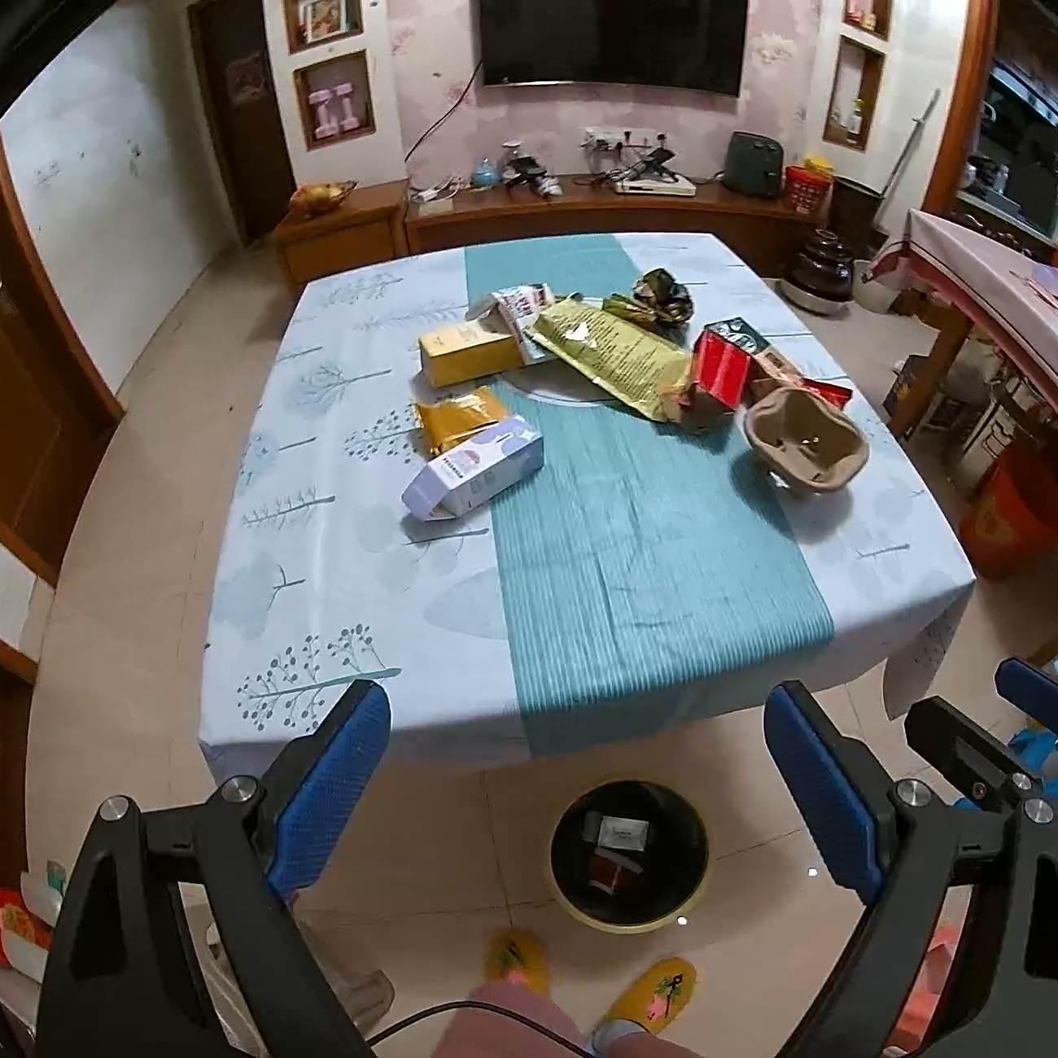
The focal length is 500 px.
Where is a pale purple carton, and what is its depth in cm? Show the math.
Pixel: (475, 474)
Opposite edges: (408, 512), (539, 432)
Size in the image = √((539 − 408)² + (512 − 432)²) = 153 px
Physical size ≈ 11.5 cm
Distance from the camera = focal length × physical size ÷ size in the image = 500 × 11.5 ÷ 153 = 37.6 cm
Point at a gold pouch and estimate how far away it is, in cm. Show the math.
Pixel: (459, 416)
Opposite edges: (421, 430), (504, 405)
Size in the image = √((504 − 421)² + (430 − 405)²) = 87 px
Physical size ≈ 7.2 cm
Distance from the camera = focal length × physical size ÷ size in the image = 500 × 7.2 ÷ 87 = 41.4 cm
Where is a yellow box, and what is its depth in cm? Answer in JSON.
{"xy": [467, 352], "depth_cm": 42.7}
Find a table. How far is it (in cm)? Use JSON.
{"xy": [311, 584], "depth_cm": 33.9}
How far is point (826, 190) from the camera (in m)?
1.552
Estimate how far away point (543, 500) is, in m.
0.381
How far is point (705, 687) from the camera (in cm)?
33.0
